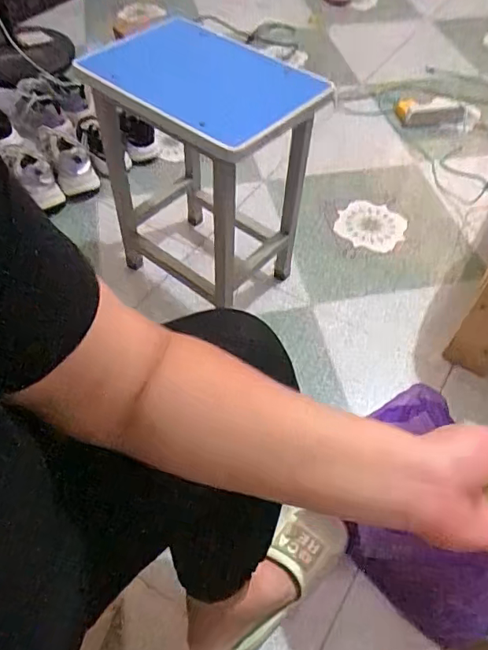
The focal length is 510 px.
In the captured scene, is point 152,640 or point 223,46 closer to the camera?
point 152,640

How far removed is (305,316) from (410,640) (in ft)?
1.94

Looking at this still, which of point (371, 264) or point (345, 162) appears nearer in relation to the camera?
point (371, 264)

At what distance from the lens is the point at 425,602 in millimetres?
699

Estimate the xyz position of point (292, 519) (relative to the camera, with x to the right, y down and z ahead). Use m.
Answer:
(0.071, 0.285, 0.744)

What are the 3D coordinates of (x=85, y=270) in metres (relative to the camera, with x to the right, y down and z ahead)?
(-0.097, -0.033, 0.311)

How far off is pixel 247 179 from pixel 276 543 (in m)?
0.92

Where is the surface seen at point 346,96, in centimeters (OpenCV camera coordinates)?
(32.5, -72.2, 160.6)

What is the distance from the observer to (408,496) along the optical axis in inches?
12.17

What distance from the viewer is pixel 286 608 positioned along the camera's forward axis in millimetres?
697

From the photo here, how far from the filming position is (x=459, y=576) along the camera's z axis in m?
0.69

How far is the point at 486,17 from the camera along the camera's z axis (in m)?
2.14

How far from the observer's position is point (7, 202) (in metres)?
0.30

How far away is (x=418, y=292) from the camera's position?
107.9cm

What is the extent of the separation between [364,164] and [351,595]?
0.98 meters

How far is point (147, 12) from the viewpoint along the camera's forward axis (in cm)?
206.1

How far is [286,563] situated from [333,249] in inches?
28.51

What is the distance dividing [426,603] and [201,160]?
902 mm

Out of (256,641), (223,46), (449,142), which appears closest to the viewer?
(256,641)

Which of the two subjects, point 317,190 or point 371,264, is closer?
point 371,264

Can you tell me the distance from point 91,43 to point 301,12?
3.035ft

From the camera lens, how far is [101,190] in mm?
1294

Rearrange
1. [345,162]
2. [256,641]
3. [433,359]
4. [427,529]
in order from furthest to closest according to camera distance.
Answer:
1. [345,162]
2. [433,359]
3. [256,641]
4. [427,529]
